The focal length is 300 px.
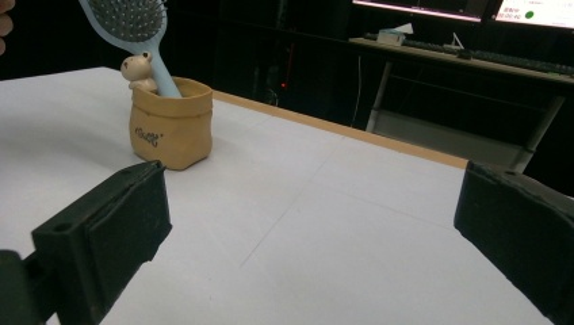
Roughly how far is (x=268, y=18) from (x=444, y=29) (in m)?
0.995

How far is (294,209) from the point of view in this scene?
266 millimetres

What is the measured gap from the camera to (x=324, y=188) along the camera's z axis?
0.994ft

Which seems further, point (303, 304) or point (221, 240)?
point (221, 240)

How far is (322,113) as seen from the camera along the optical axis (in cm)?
172.5

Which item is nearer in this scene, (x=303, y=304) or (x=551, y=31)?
(x=303, y=304)

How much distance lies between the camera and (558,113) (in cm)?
133.8

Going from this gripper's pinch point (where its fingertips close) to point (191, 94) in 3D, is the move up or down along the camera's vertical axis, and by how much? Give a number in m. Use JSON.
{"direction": "up", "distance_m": 0.080}

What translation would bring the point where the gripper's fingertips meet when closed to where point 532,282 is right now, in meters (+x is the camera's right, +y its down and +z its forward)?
(0.048, 0.021, -0.045)

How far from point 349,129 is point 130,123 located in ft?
1.128

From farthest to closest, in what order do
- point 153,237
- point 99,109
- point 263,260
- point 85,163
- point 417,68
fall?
point 417,68 → point 99,109 → point 85,163 → point 263,260 → point 153,237

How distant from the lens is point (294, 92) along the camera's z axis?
1886 mm

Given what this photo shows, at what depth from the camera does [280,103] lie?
2.047 meters

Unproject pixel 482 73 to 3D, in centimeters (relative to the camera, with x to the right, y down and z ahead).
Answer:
(63.0, -28.4, 93.7)

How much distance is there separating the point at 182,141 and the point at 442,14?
5.012 ft

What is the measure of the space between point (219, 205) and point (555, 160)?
5.933 ft

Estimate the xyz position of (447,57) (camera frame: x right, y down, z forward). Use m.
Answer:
(0.589, -0.383, 1.069)

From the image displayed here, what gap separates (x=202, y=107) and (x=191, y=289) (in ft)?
0.545

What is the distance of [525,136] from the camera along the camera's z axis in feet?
4.543

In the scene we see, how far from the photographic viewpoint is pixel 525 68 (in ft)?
3.671

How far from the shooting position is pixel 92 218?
5.9 centimetres

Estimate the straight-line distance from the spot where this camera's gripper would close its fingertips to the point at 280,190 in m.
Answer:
0.180

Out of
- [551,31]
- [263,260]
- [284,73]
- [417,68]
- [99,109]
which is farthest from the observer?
[284,73]

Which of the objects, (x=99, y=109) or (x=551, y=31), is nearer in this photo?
(x=99, y=109)

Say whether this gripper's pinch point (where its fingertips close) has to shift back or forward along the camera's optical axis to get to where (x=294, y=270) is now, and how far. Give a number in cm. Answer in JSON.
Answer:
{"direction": "forward", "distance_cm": 9.3}

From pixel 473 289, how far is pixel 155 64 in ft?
1.069

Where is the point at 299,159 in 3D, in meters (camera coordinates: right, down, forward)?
(0.016, -0.004, 0.355)
